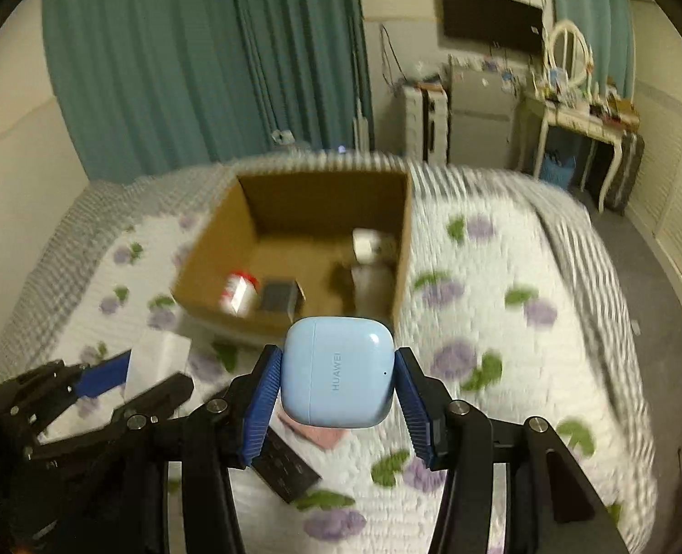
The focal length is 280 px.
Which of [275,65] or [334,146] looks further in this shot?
[334,146]

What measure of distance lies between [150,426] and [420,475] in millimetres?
234

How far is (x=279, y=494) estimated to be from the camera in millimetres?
190

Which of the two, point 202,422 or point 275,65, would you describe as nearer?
point 202,422

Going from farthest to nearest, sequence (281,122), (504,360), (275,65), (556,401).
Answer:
(281,122)
(275,65)
(504,360)
(556,401)

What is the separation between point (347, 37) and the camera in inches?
57.87

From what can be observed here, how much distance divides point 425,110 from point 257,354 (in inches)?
64.86

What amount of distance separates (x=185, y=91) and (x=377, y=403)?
5.683 feet

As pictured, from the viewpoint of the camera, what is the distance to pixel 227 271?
33.1cm

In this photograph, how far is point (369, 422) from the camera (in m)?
0.101

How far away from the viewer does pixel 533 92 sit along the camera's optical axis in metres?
1.224

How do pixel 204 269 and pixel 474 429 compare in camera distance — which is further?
pixel 204 269

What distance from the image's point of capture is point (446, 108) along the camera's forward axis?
136.3 centimetres

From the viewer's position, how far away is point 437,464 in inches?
2.44

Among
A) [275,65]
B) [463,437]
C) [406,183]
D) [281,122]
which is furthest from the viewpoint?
[281,122]

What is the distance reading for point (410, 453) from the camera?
8.54 inches

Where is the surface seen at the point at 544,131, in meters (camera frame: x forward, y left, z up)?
(1.213, -1.253, 0.897)

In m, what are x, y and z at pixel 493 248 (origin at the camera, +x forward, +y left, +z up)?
(0.323, -0.196, 0.037)

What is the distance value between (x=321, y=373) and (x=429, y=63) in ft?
6.952

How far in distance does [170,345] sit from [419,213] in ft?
1.135

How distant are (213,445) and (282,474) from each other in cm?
20.1

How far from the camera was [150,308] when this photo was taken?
34.8 cm

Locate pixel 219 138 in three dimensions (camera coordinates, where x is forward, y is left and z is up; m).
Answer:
(1.534, 0.779, 0.892)
